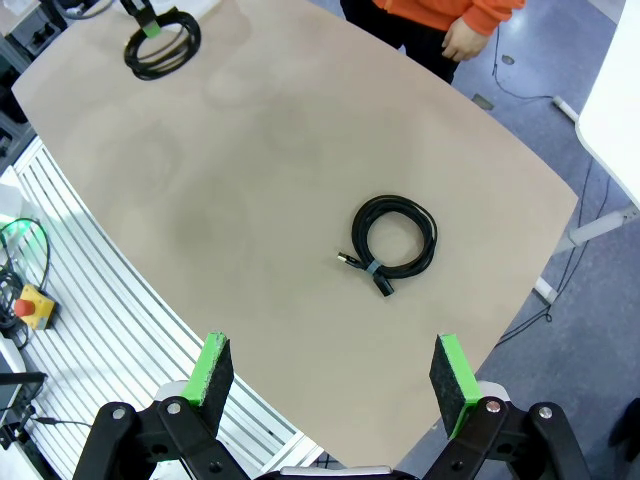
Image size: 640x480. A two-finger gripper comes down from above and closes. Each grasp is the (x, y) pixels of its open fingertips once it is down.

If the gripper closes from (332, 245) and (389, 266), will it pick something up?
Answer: No

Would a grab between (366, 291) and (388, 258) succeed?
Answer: Yes

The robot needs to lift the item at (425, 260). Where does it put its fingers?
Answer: [[349, 213], [377, 233]]

